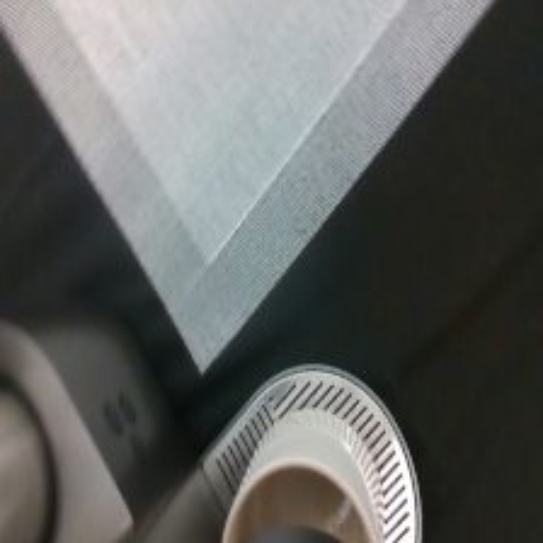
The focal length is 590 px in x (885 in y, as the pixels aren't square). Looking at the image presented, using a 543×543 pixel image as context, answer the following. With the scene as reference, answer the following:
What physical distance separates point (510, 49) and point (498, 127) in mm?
37

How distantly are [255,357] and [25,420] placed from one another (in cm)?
17.3

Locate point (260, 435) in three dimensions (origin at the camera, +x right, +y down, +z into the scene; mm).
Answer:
(-15, 80, 439)

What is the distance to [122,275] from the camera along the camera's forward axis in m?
0.474

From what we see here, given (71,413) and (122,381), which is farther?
(122,381)

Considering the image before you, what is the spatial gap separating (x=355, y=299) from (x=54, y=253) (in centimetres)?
24.1

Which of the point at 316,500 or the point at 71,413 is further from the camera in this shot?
the point at 316,500

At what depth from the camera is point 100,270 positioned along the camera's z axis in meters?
0.476

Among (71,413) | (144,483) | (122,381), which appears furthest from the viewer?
(122,381)

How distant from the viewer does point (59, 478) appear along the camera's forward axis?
341 millimetres

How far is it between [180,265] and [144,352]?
53 mm

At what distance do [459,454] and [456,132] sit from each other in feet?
0.515

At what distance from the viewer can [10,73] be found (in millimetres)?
483

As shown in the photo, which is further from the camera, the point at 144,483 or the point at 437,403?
the point at 437,403

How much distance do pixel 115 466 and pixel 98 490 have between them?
0.013 m

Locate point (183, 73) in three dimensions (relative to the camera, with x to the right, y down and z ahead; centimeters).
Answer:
(-7.6, -10.3, 46.4)

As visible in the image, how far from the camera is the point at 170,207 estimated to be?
0.468m

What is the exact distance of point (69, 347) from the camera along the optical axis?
37.1cm

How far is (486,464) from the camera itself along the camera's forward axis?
43.7cm

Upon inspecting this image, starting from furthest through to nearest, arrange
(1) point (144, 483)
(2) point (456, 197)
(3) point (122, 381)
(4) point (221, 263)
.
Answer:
(4) point (221, 263)
(2) point (456, 197)
(3) point (122, 381)
(1) point (144, 483)

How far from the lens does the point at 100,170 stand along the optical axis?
0.475m

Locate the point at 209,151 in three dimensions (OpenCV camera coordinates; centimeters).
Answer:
(-5.5, -6.3, 46.2)

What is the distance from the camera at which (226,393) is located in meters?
0.462
